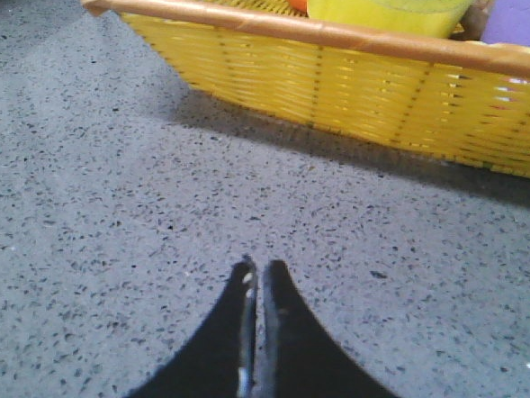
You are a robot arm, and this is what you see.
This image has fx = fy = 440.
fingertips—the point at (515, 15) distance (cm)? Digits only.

27.2

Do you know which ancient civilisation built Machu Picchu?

The Inca.

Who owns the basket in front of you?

I can't tell from the photo.

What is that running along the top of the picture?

It's a yellow woven basket with a brown rim.

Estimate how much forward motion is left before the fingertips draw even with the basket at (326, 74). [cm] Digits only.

10.0

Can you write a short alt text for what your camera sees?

A gripper points across a speckled grey surface towards a woven container with colourful items in it.

